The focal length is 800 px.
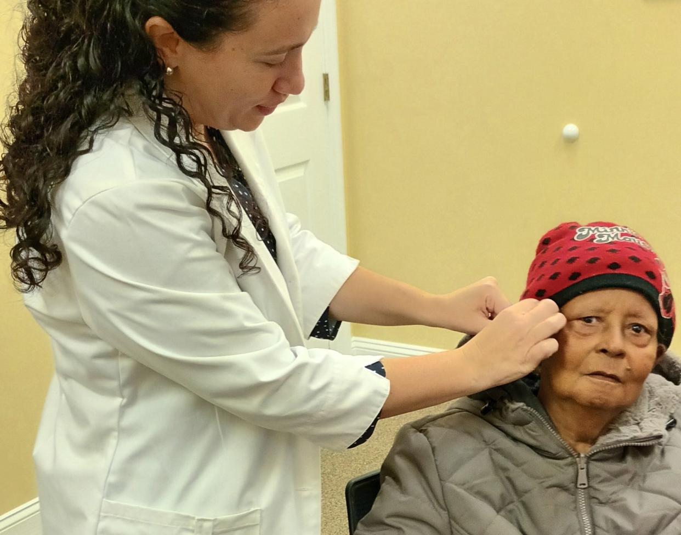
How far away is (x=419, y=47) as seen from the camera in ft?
8.73

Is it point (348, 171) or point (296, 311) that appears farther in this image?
point (348, 171)

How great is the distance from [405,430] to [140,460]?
0.48 meters

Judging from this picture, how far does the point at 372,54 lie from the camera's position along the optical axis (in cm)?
277

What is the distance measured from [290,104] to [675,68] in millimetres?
1190

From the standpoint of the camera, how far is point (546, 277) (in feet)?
4.37

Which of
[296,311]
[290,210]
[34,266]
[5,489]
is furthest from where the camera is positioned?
[290,210]

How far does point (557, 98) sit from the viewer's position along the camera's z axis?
8.10ft

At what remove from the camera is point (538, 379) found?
1.44 meters

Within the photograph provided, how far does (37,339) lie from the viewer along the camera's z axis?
84.8 inches

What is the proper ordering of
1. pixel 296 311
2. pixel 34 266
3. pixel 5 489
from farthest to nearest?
1. pixel 5 489
2. pixel 296 311
3. pixel 34 266

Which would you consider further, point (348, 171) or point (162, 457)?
point (348, 171)

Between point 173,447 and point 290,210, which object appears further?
point 290,210

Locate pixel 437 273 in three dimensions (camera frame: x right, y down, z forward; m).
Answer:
(0.35, 0.02, 2.88)

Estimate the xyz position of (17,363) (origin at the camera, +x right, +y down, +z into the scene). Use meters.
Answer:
(-0.85, 0.25, 2.11)

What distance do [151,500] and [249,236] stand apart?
385 mm

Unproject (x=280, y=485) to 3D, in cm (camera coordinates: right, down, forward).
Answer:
(-9, 32, 116)

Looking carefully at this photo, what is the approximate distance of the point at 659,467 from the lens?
126cm

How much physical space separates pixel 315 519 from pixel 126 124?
0.65 meters

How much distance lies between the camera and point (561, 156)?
251cm

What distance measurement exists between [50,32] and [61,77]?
2.8 inches

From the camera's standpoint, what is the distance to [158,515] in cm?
109

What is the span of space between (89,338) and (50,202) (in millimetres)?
195
